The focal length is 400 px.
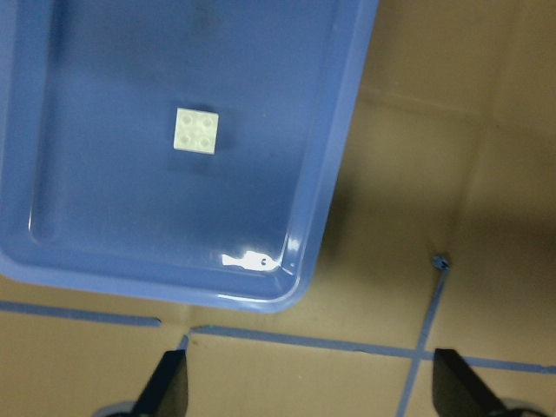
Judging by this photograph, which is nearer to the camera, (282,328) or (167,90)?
(167,90)

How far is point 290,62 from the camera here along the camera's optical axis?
348mm

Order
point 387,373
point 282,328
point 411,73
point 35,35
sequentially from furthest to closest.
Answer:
point 387,373
point 282,328
point 411,73
point 35,35

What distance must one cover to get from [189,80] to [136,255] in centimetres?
16.0

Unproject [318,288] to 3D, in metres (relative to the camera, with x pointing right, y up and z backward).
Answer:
(0.037, -0.077, -0.396)

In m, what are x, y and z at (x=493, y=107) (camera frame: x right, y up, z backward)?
(0.204, 0.098, -0.383)

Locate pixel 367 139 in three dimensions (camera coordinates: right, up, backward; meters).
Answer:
(0.080, 0.065, -0.373)

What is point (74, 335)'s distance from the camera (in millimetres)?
372

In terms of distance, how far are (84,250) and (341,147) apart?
24.0cm

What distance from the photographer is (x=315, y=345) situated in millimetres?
408

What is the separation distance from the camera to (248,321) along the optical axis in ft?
1.289

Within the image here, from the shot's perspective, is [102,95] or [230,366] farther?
[230,366]

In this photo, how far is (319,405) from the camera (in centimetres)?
42.3

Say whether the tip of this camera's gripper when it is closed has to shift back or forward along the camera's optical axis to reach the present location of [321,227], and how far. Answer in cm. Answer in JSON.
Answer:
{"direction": "forward", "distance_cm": 19.2}

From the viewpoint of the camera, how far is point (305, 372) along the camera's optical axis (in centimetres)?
41.3

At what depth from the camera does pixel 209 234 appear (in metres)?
0.369

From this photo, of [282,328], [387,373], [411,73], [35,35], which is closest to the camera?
[35,35]

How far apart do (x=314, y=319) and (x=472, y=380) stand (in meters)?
0.288

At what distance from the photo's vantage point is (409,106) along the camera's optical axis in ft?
1.220

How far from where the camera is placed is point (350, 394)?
0.426m

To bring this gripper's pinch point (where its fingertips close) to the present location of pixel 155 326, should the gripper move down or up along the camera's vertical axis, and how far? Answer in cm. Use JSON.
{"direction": "down", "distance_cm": 5.2}

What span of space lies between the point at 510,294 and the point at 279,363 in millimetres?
255

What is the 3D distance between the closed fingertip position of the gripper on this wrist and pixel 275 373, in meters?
0.272

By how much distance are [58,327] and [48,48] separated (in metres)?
0.241

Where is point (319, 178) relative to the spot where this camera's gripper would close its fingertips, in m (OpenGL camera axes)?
(0.021, 0.084, -0.183)

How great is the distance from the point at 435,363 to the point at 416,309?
291 mm

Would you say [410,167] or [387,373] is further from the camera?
[387,373]
